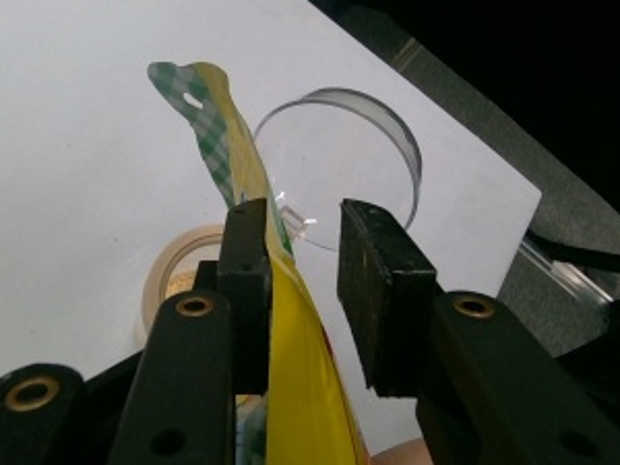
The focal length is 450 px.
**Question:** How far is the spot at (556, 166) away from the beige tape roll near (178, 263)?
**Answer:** 1619mm

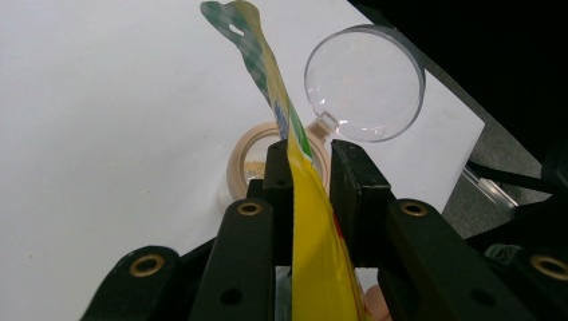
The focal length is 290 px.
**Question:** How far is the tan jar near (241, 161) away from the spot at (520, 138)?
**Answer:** 1397mm

